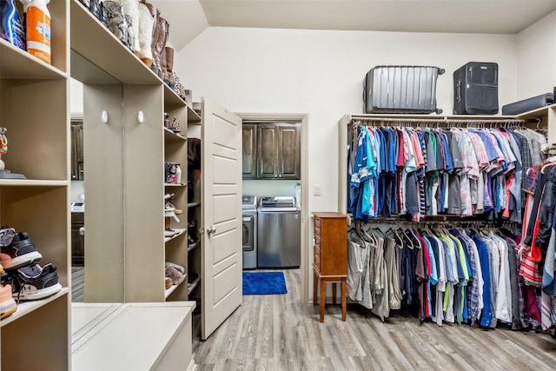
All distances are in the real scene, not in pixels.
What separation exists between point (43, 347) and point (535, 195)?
308 centimetres

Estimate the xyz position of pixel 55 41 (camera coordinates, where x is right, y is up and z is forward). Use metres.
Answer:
(-0.79, 0.51, 0.92)

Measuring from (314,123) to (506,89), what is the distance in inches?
82.2

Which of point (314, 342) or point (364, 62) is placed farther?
point (364, 62)

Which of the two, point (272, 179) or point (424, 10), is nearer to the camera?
point (424, 10)

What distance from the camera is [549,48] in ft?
7.93

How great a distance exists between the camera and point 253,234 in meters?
3.83

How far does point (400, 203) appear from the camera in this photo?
7.51 ft

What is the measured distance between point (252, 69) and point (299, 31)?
630 millimetres

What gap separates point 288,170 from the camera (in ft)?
13.2

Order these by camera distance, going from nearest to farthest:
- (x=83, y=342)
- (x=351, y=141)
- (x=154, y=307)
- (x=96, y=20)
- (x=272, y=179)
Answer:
(x=96, y=20) → (x=83, y=342) → (x=154, y=307) → (x=351, y=141) → (x=272, y=179)

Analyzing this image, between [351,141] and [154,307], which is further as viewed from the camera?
[351,141]

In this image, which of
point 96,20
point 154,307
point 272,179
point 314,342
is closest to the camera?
point 96,20

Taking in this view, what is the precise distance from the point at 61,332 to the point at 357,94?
9.30ft

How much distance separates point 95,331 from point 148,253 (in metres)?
0.48

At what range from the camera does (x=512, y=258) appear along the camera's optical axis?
2.25 meters

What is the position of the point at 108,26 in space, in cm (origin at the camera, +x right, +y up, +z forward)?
(-80, 75, 121)

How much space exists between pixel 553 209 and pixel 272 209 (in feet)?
9.49

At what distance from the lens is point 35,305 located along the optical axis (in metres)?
0.80

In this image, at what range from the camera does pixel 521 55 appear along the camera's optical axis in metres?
2.69

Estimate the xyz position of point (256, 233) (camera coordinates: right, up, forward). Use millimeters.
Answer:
(-317, -712, 3844)

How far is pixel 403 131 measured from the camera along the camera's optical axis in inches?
90.7

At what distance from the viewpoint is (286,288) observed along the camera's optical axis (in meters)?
3.13
